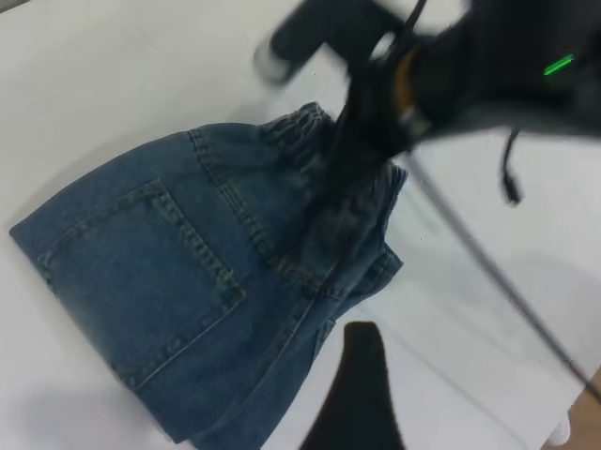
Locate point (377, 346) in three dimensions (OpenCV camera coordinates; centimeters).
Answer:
(1.4, 2.2, 11.1)

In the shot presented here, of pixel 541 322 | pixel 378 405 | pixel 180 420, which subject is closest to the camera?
pixel 378 405

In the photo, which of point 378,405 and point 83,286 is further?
point 83,286

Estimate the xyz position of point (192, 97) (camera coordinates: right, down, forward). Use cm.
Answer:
(-9.6, -11.3, 48.4)

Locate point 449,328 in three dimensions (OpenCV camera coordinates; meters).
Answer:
(0.122, 0.083, 0.495)

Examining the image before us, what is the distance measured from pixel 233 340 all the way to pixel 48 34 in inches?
11.29

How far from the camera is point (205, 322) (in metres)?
0.405

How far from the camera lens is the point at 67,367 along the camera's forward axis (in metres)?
0.397

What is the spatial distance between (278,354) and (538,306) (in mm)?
258

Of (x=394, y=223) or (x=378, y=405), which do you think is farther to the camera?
(x=394, y=223)

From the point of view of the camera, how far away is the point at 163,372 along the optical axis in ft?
1.270

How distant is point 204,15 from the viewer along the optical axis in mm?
518

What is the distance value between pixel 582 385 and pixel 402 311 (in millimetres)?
181

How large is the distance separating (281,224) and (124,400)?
6.63 inches

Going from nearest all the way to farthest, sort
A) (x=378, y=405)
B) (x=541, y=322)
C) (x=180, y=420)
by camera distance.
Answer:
(x=378, y=405) < (x=180, y=420) < (x=541, y=322)

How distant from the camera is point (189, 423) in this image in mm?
385

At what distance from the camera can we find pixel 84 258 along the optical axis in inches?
15.57

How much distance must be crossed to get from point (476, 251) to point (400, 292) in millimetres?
92

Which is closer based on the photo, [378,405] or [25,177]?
[378,405]

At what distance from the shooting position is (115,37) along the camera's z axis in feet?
1.582

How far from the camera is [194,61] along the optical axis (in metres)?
0.499

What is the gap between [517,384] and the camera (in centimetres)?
49.6

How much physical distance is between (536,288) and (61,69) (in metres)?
0.451
